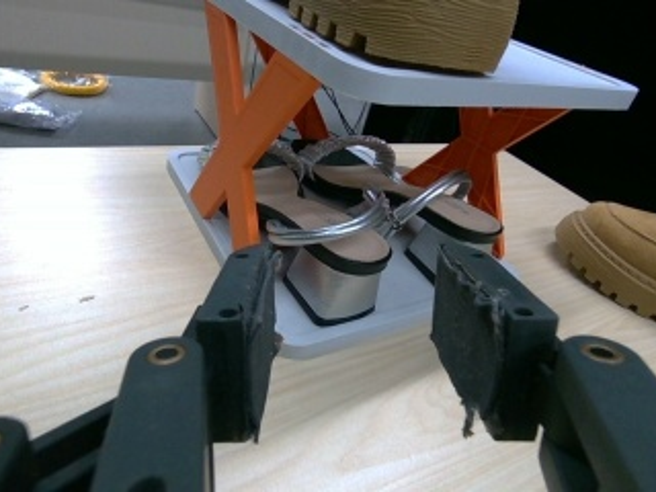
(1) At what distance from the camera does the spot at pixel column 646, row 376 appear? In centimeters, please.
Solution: 6.1 cm
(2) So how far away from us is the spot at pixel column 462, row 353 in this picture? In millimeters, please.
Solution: 89 mm
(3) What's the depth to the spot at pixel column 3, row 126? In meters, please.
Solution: 1.599 m
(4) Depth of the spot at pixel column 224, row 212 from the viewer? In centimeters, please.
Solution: 35.0 cm
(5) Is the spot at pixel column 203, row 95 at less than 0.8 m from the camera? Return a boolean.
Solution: False
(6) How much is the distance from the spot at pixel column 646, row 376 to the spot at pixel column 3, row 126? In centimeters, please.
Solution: 202.8 cm
